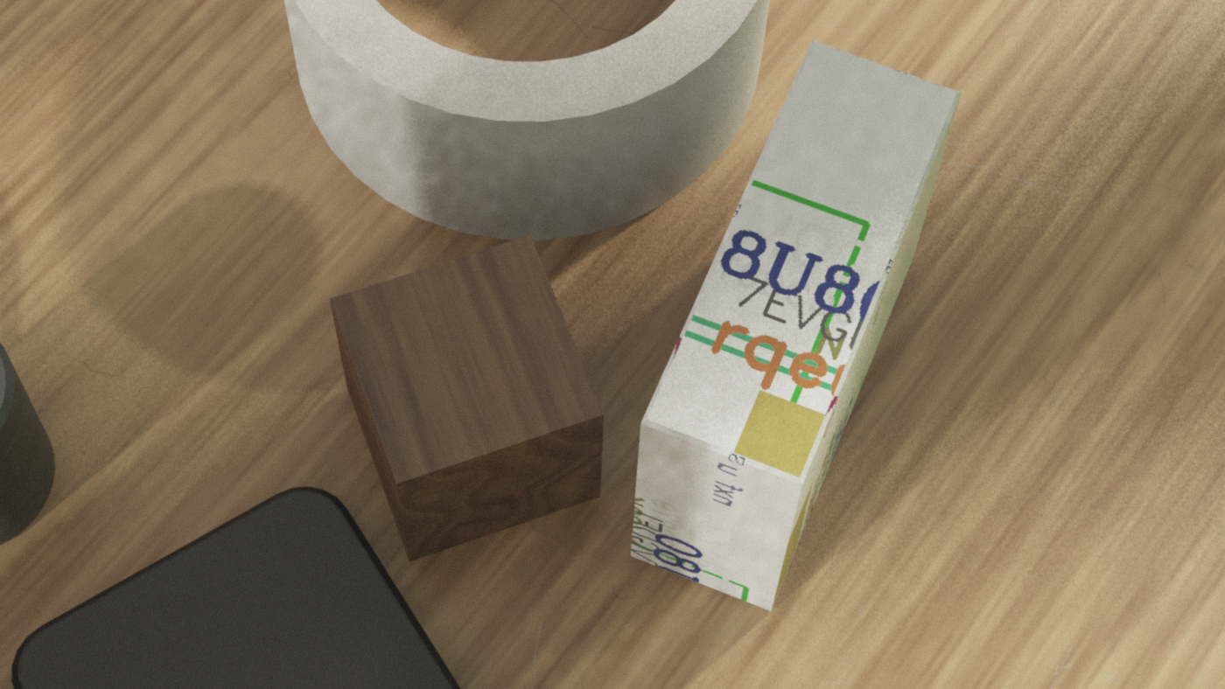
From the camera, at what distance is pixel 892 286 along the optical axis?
448 mm

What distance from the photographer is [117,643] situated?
1.442ft

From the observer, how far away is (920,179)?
421mm

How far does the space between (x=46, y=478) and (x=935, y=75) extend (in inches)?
8.24

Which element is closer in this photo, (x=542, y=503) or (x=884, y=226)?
(x=884, y=226)

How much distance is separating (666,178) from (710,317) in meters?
0.08

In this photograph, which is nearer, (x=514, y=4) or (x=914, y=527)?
(x=914, y=527)

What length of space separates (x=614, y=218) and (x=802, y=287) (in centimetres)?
8.6

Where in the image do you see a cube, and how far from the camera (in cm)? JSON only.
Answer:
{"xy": [471, 396], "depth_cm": 42.8}

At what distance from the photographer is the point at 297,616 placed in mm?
443

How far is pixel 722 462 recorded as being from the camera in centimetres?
40.0

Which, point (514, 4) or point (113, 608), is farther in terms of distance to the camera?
point (514, 4)

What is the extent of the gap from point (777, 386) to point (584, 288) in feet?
0.30

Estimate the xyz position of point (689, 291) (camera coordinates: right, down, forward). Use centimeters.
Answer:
(1.6, -1.1, 48.4)

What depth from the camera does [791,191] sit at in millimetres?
419

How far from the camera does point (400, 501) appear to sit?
42.8 cm

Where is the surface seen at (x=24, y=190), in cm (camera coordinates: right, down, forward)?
(-12.5, -3.3, 49.2)

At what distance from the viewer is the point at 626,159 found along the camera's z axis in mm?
467
